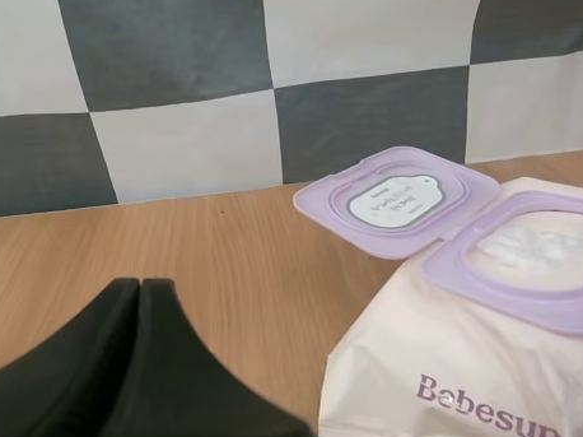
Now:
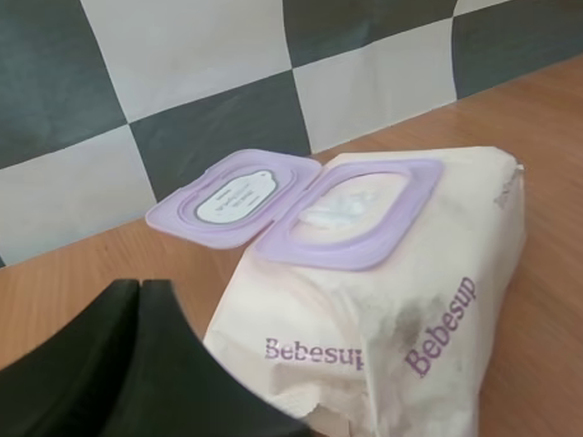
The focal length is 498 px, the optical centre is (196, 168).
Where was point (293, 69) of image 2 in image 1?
[470, 65]
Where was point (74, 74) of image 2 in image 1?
[231, 26]
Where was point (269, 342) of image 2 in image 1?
[424, 379]
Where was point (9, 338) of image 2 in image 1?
[116, 278]
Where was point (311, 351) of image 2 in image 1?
[478, 407]
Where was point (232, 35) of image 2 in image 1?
[413, 14]
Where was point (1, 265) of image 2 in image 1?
[115, 202]
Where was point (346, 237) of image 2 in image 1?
[544, 286]
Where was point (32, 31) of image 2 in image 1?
out of view
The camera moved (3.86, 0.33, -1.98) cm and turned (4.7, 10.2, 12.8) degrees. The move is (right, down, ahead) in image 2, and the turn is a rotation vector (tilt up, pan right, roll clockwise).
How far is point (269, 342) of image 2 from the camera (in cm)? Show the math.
Same point in image 1: (424, 379)
Lens distortion: small
With the camera's turn undone = (424, 379) rotated by (-4.7, -10.2, -12.8) degrees = (373, 367)
Parallax in x = 373 - 269 = 104 px
Pixels from centre = 373 - 196 = 177 px
Depth = (focal length · move right - pixels from centre · move ahead) / parallax = (498 · 3.86 - 177 · (-1.98)) / 104 = (1922.28 - (-350.46)) / 104 = 2272.74 / 104 = 21.9 cm
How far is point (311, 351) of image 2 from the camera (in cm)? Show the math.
Same point in image 1: (478, 407)
Lens distortion: small
With the camera's turn undone = (478, 407) rotated by (-4.7, -10.2, -12.8) degrees = (425, 379)
Parallax in x = 425 - 311 = 114 px
Pixels from centre = 425 - 196 = 229 px
Depth = (focal length · move right - pixels from centre · move ahead) / parallax = (498 · 3.86 - 229 · (-1.98)) / 114 = (1922.28 - (-453.42)) / 114 = 2375.7 / 114 = 20.8 cm
